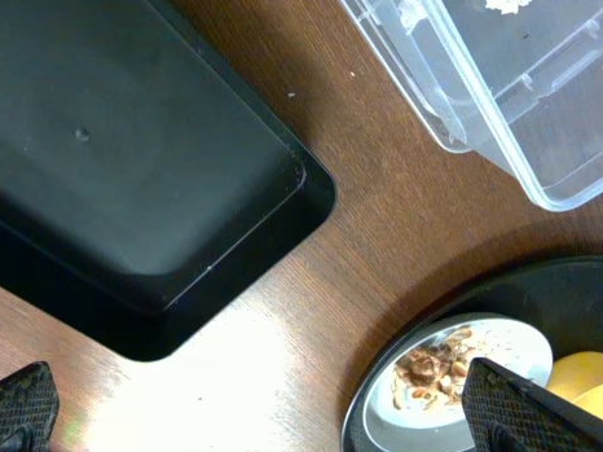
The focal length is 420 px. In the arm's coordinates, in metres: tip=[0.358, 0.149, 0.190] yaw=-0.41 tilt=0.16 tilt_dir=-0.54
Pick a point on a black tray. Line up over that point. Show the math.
Black tray: at (71, 150)
Where the gripper would land: (215, 144)
Gap right in the image ≈ -0.090 m
Gap up in the image ≈ -0.001 m
Image right, in the arm's axes = (cos(yaw), sin(yaw)) = (cos(-0.41), sin(-0.41)) = (0.917, -0.399)
Image up, in the arm's axes = (-sin(yaw), cos(yaw)) = (0.399, 0.917)
Move = gap right × image right + gap up × image up = -0.090 × (0.917, -0.399) + (-0.001) × (0.399, 0.917) = (-0.083, 0.035) m
Target = tip + move = (0.358, 0.149) + (-0.083, 0.035) = (0.275, 0.184) m
Distance to move = √((-0.083)² + 0.035²) = 0.090 m
Lined up before the move (within 0.02 m)? 0.090 ≥ 0.02, so no
